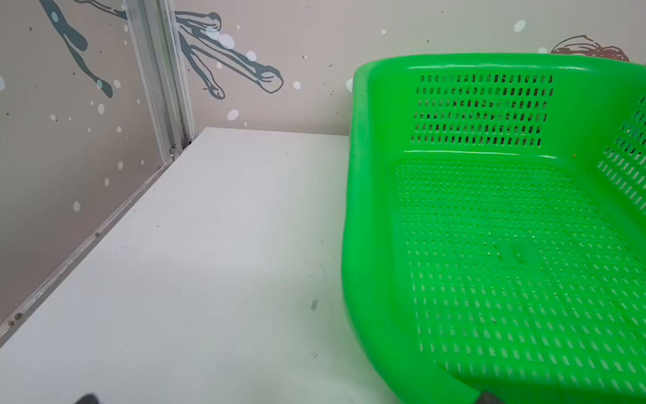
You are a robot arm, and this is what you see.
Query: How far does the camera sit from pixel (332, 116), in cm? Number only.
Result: 49.8
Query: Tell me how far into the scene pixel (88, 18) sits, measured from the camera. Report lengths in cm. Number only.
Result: 36.5
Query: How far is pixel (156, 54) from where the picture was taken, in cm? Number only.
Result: 45.6
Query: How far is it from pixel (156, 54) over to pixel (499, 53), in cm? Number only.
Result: 41.6
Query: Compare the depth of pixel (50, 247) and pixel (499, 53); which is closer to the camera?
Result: pixel (50, 247)
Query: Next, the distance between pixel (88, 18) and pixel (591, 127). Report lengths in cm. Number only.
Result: 53.0
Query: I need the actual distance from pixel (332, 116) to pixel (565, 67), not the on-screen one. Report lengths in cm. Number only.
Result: 25.2
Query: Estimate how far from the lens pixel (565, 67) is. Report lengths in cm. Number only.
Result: 39.8
